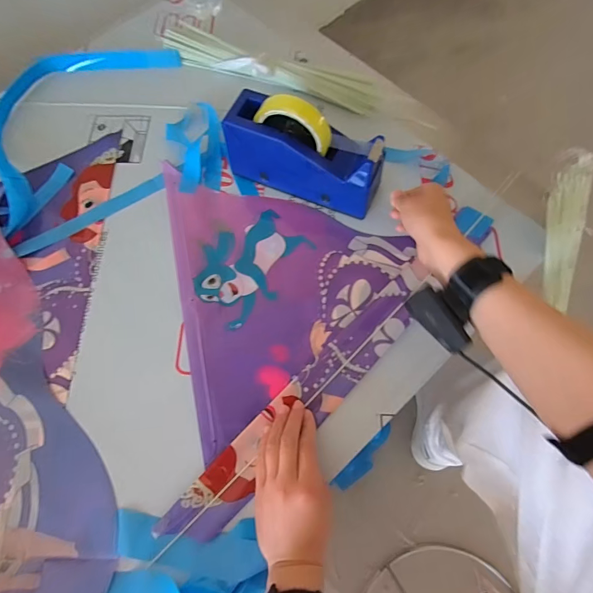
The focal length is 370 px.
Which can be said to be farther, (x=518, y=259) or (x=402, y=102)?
(x=402, y=102)

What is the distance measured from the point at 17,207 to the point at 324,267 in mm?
434

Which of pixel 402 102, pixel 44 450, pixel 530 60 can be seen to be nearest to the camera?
pixel 44 450

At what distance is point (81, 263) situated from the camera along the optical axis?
0.505m

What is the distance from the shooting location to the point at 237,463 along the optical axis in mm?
405

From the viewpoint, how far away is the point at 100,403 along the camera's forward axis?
1.456 ft

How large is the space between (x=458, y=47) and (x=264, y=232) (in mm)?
1434

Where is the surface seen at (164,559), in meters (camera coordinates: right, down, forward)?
(-0.132, 0.264, 0.371)

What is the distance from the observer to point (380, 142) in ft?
1.444

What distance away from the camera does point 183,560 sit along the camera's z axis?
0.371m

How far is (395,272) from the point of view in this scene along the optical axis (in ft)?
1.563

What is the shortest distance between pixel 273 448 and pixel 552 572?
0.285m

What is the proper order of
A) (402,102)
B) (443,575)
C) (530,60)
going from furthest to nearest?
(530,60) → (443,575) → (402,102)

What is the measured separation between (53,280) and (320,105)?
470mm

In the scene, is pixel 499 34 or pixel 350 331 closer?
pixel 350 331

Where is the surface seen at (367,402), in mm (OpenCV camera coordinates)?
(81, 121, 420)

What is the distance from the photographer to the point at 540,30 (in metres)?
1.456

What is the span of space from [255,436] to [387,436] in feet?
1.634

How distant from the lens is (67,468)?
413mm

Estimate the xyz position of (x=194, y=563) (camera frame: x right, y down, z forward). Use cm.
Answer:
(-10.2, 26.8, 37.0)

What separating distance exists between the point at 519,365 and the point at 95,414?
0.451 m

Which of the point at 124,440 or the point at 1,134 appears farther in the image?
the point at 1,134

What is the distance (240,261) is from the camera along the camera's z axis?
492mm
